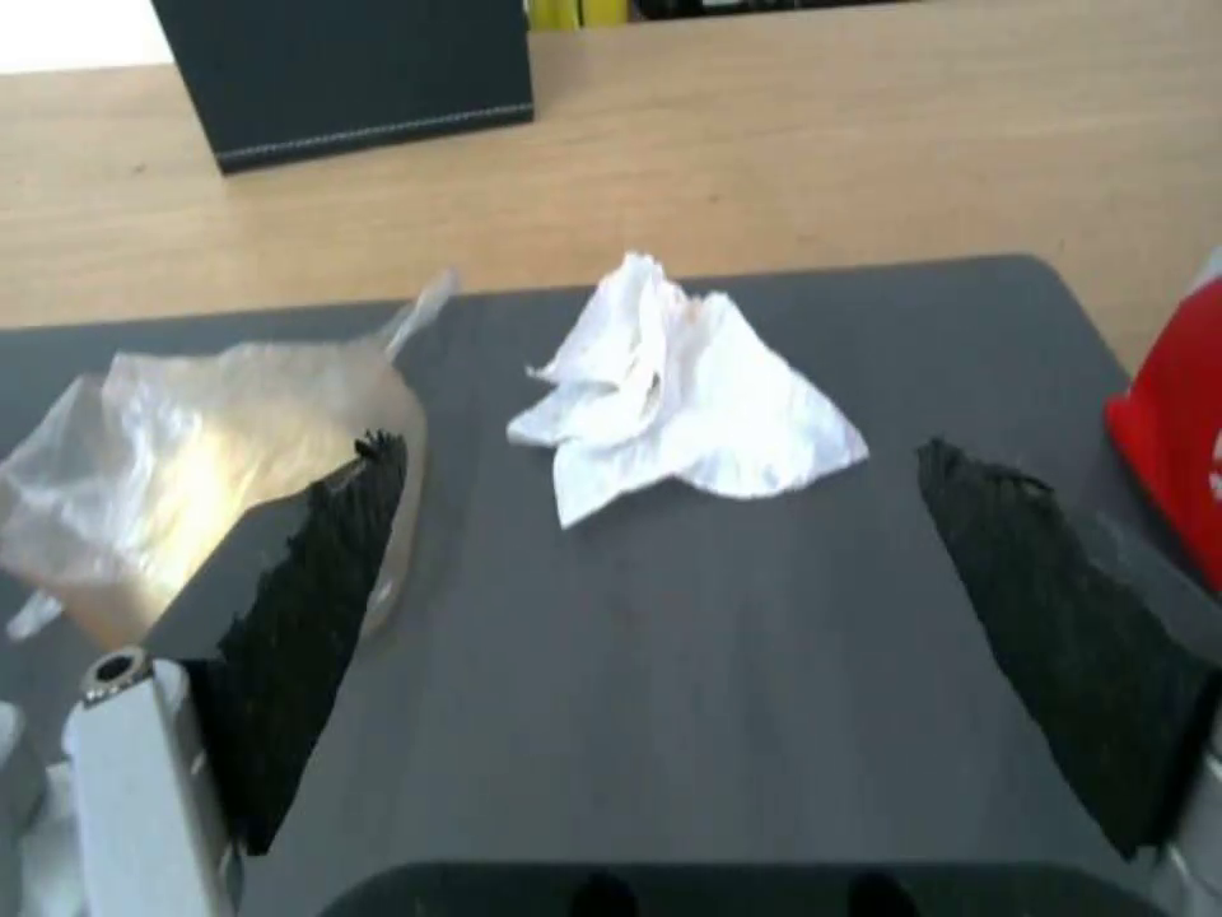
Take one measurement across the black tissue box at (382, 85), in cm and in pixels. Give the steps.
Actual size: about 19.7 cm
Opposite edges: (187, 85), (530, 85)
Size in pixels = 530 - 187 = 343 px
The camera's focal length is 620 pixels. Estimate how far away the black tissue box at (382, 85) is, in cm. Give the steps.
Distance = focal length * actual size / size in pixels = 620 * 19.7 / 343 = 35.6 cm
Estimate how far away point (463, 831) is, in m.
0.171
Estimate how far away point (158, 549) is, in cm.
17.1
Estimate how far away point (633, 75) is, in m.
0.438
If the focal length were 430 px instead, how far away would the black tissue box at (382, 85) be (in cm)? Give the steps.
Distance = focal length * actual size / size in pixels = 430 * 19.7 / 343 = 24.7 cm
